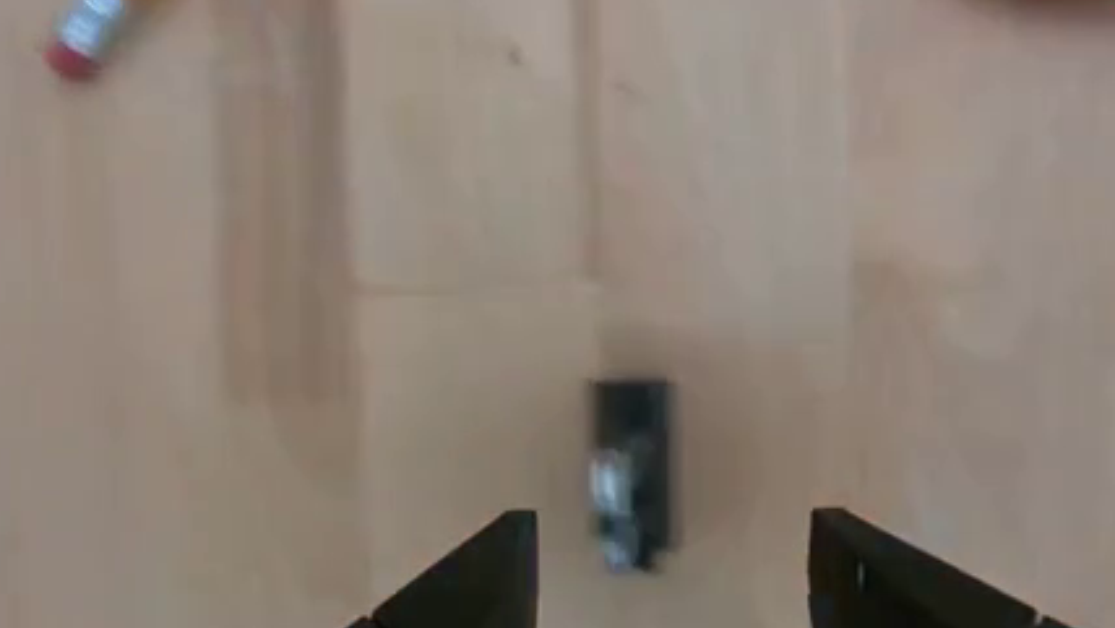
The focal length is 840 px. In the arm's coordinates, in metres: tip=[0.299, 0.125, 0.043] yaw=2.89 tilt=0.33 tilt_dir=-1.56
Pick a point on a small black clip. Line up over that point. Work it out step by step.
Small black clip: pixel (634, 472)
Going straight down, the gripper lands at: (664, 489)
Offset right in the image ~ -0.005 m
Offset up in the image ~ 0.003 m
Image right, in the arm's axes = (cos(yaw), sin(yaw)) = (cos(2.89), sin(2.89)) = (-0.969, 0.249)
Image up, in the arm's axes = (-sin(yaw), cos(yaw)) = (-0.249, -0.969)
Move = offset right * image right + offset up * image up = -0.005 * (-0.969, 0.249) + 0.003 * (-0.249, -0.969) = (0.004, -0.004) m
Goal = tip + move = (0.299, 0.125) + (0.004, -0.004) = (0.303, 0.121) m
Length of the move = sqrt(0.004**2 + (-0.004)**2) = 0.006 m
Lined up before the move (within 0.02 m)? 0.006 < 0.02, so yes
